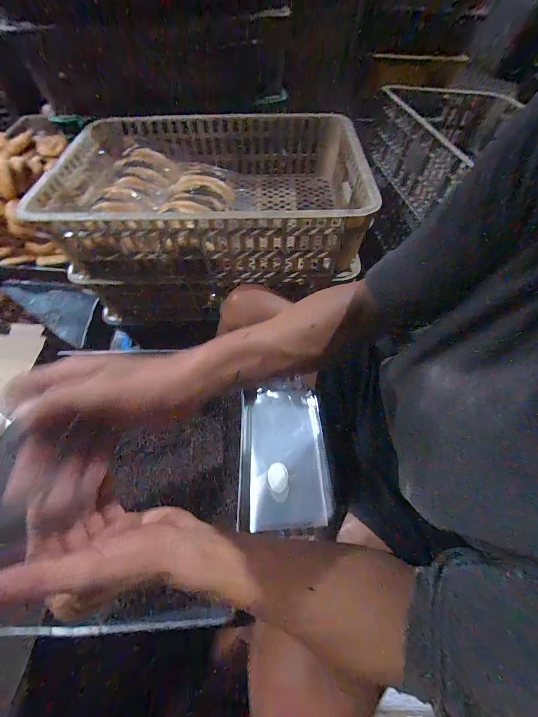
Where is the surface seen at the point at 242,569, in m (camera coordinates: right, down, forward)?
(-0.020, 0.164, 0.203)

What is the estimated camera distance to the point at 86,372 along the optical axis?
0.177m

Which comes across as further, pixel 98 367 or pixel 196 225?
pixel 196 225

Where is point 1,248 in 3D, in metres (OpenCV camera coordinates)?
(-1.078, -0.442, 1.048)

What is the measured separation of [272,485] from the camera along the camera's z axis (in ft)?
1.426

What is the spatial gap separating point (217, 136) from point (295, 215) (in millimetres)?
448

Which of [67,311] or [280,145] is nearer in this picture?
[280,145]

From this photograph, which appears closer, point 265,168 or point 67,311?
point 265,168

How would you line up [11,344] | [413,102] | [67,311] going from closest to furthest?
[11,344]
[413,102]
[67,311]

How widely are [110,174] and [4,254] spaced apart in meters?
0.823

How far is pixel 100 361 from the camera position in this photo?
184mm

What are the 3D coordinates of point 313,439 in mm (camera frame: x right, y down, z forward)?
(82, 151, 483)

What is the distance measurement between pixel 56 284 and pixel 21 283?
10.7cm

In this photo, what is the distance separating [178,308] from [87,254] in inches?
7.45

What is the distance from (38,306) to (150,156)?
2.669 ft

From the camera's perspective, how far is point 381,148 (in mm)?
746

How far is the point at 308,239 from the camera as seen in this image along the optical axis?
0.453 m

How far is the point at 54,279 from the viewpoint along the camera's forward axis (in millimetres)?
1062

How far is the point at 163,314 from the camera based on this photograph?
2.017 feet

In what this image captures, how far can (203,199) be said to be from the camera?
1.749 ft

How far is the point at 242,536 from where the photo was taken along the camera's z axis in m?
0.236

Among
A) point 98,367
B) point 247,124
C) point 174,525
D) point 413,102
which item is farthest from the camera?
point 413,102

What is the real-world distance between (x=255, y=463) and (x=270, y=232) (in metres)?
0.403
